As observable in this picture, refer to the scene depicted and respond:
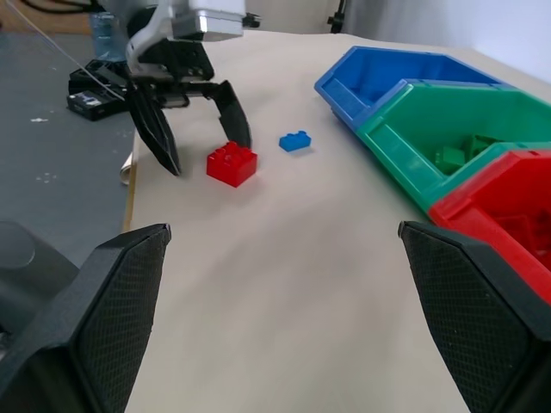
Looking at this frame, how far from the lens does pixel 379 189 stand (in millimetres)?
303

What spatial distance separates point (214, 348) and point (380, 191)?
0.20m

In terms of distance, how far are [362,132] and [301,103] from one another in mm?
132

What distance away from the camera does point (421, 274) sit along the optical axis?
90 millimetres

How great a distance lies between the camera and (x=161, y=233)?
9.4cm

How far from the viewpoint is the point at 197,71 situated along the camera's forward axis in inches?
11.53

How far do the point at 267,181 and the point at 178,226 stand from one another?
0.296 feet

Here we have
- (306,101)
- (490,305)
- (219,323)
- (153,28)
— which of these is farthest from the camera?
(306,101)

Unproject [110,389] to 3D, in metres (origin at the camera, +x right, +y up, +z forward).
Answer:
(-0.030, -0.035, 0.063)

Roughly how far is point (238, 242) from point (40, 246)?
0.27m

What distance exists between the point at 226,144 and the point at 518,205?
23.0 cm

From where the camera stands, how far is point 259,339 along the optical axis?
0.18 meters

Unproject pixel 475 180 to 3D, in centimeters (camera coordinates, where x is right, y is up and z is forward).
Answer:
(14.0, 1.7, 23.1)

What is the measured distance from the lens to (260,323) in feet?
0.61

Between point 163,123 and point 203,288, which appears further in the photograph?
point 163,123

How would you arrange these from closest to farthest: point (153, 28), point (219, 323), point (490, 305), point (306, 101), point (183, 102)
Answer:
point (490, 305), point (219, 323), point (153, 28), point (183, 102), point (306, 101)

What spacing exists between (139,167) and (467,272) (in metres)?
0.26

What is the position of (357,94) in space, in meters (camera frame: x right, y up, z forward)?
(0.108, 0.139, 0.424)

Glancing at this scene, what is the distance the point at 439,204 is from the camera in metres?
0.24

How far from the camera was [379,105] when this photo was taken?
32.1 cm

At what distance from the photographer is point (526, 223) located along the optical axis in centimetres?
24.4

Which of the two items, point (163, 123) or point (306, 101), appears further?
point (306, 101)

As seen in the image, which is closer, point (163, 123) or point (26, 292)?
point (163, 123)
